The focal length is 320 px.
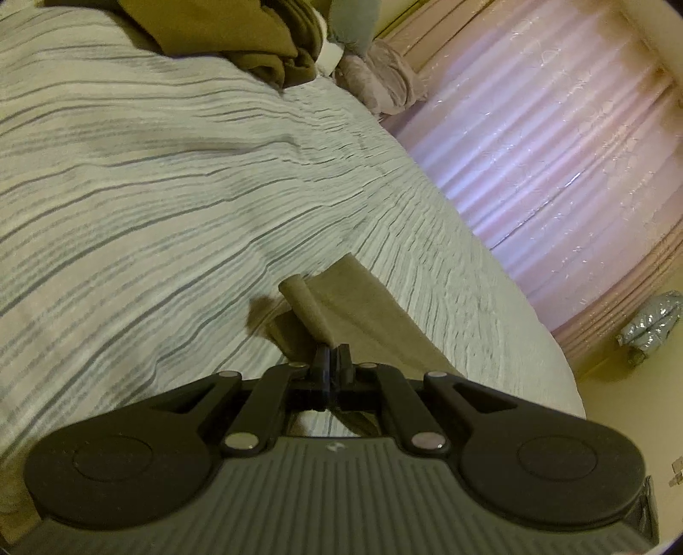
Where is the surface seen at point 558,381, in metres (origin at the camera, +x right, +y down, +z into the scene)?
(0.785, 0.381, 0.864)

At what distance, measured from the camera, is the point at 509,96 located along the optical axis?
1.478 metres

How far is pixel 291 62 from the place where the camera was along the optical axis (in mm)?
271

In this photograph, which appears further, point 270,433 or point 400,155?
point 400,155

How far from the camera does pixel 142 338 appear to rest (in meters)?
0.099

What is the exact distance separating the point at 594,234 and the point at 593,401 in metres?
1.251

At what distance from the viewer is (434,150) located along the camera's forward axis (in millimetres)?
1760

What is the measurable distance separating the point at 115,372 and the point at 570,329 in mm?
2448

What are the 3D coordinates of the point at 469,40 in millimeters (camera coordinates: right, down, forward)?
(824, -1445, 1422)

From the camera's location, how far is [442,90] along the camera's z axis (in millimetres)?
1607

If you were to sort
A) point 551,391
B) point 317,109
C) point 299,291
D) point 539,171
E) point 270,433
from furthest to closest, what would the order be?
point 539,171 > point 551,391 > point 317,109 > point 299,291 > point 270,433

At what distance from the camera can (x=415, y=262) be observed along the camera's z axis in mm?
372

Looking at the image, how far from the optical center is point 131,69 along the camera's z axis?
13.9cm

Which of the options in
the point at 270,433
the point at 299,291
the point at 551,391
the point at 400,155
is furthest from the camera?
the point at 400,155

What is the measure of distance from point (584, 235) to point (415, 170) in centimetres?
142.8

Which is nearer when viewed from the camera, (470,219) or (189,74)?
(189,74)

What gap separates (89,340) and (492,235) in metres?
2.060

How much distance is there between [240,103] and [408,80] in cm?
173.1

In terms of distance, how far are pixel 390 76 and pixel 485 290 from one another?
4.671 feet

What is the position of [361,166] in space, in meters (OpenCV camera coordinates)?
(0.043, -0.184, 0.515)

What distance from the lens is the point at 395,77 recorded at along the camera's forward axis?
5.053 ft

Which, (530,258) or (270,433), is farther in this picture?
(530,258)

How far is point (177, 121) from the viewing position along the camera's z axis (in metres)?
0.163
